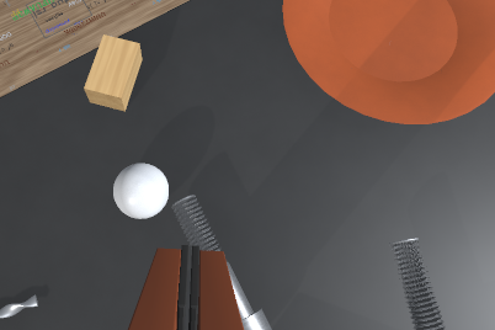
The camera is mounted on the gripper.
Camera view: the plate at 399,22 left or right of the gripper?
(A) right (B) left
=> (A)
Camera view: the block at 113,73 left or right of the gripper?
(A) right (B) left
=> (B)
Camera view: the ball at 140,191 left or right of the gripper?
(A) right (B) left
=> (B)
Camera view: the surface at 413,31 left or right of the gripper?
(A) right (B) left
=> (A)
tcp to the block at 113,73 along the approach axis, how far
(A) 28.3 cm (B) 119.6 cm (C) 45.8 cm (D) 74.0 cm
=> (A)
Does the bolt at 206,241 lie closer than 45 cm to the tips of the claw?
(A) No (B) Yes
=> (B)
